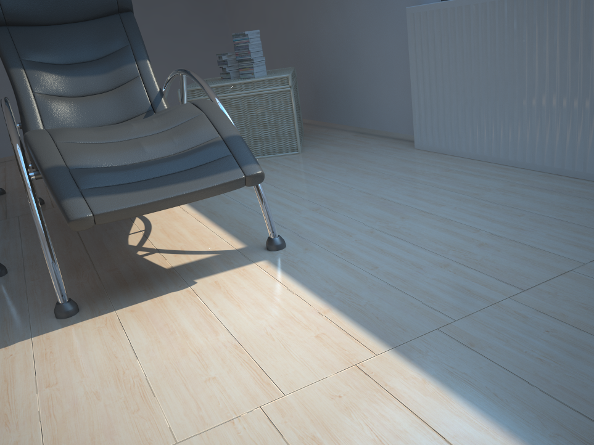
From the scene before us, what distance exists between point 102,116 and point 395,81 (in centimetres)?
181

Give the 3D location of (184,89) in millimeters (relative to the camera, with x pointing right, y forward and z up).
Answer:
(-532, 2595, 630)

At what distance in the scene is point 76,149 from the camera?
1823 millimetres

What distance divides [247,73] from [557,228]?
2355 millimetres

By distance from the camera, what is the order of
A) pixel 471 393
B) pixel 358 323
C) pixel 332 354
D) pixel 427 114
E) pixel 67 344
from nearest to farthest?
1. pixel 471 393
2. pixel 332 354
3. pixel 358 323
4. pixel 67 344
5. pixel 427 114

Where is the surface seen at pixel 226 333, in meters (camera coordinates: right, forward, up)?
(-0.20, 1.51, -0.31)

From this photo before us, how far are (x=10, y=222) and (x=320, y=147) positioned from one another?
6.34 ft

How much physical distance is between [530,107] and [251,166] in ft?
4.69

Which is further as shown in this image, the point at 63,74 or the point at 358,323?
the point at 63,74

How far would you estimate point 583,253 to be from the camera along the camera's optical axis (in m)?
1.69

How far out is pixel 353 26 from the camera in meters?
3.73

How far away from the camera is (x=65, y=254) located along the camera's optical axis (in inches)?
91.9

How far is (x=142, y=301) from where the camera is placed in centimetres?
179

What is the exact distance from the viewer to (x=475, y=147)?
9.35 ft

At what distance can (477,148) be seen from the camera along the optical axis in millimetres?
2844

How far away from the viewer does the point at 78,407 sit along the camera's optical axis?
128 centimetres

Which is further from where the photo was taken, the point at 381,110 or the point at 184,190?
the point at 381,110

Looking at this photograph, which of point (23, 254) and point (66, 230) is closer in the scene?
point (23, 254)

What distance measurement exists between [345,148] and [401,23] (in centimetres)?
82

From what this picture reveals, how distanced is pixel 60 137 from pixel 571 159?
2.06m

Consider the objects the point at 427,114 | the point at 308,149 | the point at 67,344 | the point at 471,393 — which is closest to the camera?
the point at 471,393

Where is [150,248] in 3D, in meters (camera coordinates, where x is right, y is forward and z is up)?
(-0.61, 2.26, -0.11)

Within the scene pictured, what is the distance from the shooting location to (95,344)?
1.56 meters
